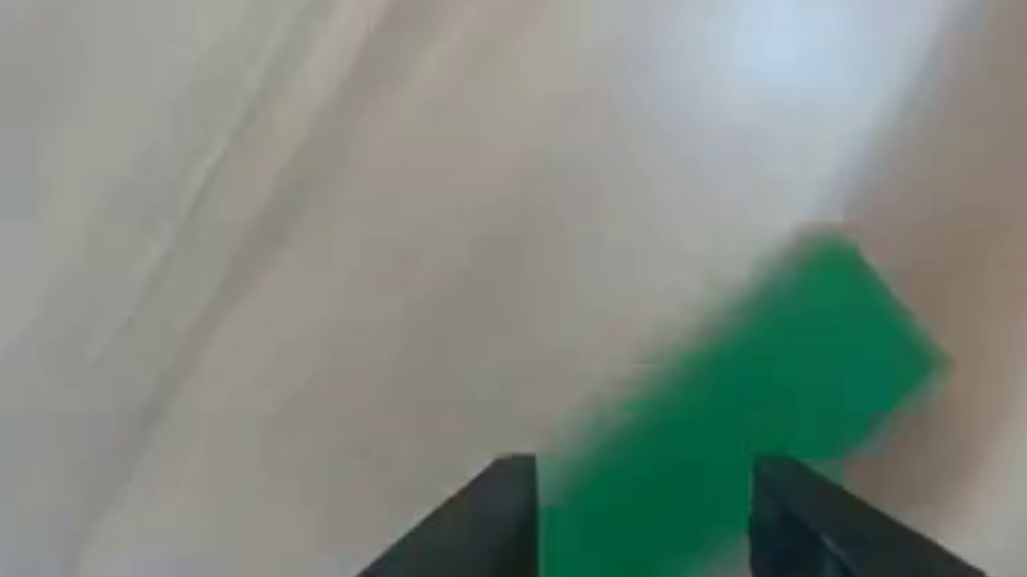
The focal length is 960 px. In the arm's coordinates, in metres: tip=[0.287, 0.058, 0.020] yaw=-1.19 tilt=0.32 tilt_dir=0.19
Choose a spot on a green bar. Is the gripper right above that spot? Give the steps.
Green bar: at (800, 389)
Going straight down, the gripper lands at: (623, 462)
Error right in the picture ≈ 0.027 m
Error up in the picture ≈ 0.011 m
Picture right, in the arm's axes = (cos(yaw), sin(yaw)) = (cos(-1.19), sin(-1.19)) = (0.372, -0.928)
Picture up, in the arm's axes = (-sin(yaw), cos(yaw)) = (0.928, 0.372)
Move = error right * picture right + error up * picture up = 0.027 * (0.372, -0.928) + 0.011 * (0.928, 0.372) = (0.020, -0.021) m
Target = tip + move = (0.287, 0.058) + (0.020, -0.021) = (0.307, 0.037) m
Distance to move = sqrt(0.020^2 + (-0.021)^2) = 0.029 m
Lined up (within 0.02 m)? 0.029 >= 0.02, so no
